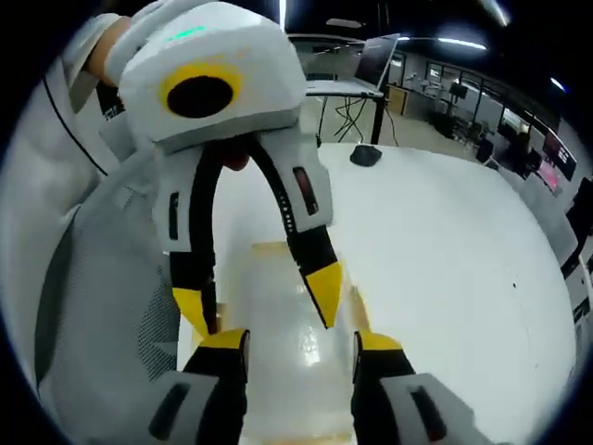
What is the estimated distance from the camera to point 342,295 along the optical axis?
0.745 feet

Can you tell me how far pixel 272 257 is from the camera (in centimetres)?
26.5

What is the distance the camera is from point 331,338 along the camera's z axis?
0.193 metres

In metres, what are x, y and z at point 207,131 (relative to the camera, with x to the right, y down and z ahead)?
(-0.041, -0.047, 0.072)

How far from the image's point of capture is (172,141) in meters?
0.073

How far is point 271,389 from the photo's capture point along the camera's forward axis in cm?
15.7

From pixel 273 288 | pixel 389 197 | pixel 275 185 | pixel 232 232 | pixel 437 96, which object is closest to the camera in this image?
pixel 275 185

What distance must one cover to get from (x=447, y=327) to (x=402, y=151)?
1.643ft

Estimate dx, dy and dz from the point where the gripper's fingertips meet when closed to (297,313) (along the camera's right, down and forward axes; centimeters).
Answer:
(-1.1, 3.5, 8.7)

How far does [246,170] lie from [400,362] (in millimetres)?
436

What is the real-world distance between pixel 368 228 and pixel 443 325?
190mm

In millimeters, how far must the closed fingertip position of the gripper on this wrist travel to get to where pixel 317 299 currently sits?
23

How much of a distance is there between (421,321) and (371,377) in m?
0.191

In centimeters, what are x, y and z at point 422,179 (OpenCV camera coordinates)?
(30.5, -13.8, 39.3)

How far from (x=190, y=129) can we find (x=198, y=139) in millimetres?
14

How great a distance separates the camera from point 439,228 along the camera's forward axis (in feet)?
0.958

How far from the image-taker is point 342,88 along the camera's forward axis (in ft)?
1.615

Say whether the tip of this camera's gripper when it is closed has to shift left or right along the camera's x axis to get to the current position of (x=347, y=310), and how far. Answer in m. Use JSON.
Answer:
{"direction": "right", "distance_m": 0.048}

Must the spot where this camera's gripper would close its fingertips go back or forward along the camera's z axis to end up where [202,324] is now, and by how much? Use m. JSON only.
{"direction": "back", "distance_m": 0.021}

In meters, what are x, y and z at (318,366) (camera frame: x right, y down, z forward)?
(0.022, 0.140, 0.174)

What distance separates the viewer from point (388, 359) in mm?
70

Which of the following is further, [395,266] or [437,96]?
[437,96]

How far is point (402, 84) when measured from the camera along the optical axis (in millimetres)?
3124

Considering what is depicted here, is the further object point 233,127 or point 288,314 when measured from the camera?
point 288,314

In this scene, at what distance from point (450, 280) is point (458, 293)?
0.025 m

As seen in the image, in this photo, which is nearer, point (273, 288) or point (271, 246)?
point (273, 288)

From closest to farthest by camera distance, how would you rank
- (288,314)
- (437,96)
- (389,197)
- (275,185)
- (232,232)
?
1. (275,185)
2. (288,314)
3. (232,232)
4. (389,197)
5. (437,96)
